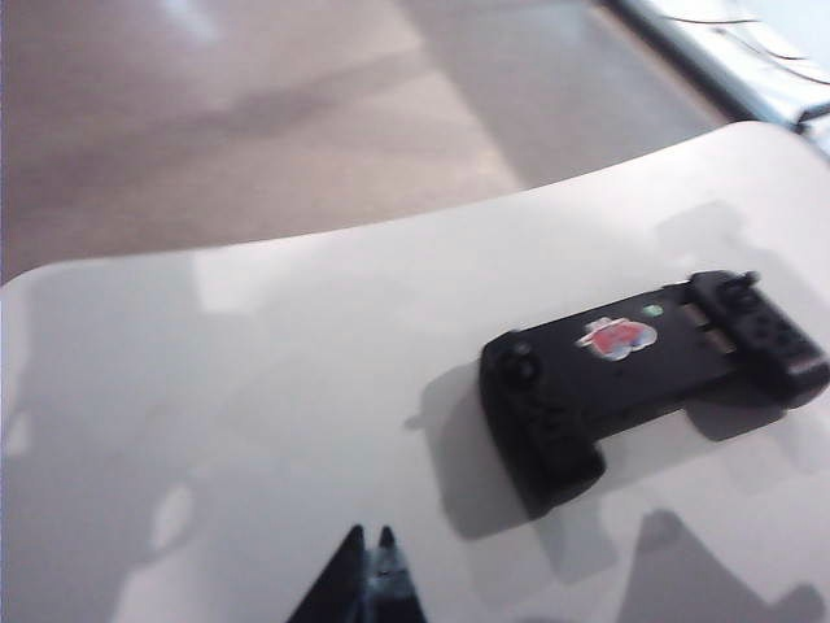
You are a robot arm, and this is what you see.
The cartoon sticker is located 32.9 centimetres from the end effector's fingertips.
